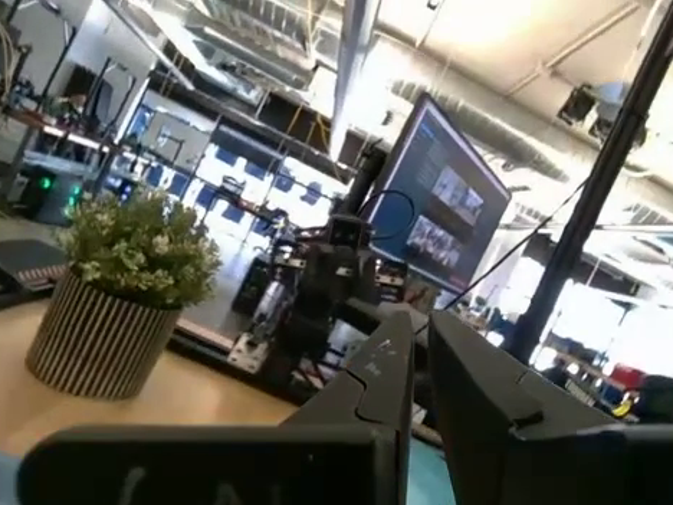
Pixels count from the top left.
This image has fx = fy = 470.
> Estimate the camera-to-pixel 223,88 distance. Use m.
5.86 metres.
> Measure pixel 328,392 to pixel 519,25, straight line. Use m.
4.37 metres.
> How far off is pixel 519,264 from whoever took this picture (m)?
4.77 metres.
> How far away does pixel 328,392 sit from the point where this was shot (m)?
0.07 metres.
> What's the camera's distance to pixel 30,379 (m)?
0.52 metres.
